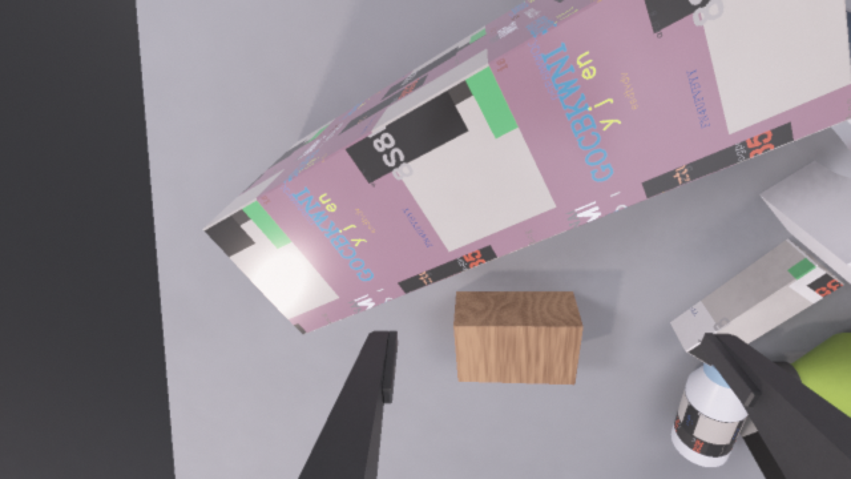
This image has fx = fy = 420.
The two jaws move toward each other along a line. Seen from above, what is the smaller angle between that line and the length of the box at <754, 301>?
58 deg
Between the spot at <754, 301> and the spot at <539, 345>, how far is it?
14.6 cm
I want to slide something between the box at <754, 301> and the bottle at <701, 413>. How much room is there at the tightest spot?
0.6 cm
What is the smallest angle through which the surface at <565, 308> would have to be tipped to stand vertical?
0 deg
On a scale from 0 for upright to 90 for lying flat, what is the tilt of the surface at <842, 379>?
31 deg
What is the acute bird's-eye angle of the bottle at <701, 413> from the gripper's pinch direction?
83 deg
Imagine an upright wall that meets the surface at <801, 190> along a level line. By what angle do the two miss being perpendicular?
90 deg
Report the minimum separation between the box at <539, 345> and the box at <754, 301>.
7.8 cm
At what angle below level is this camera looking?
57 deg
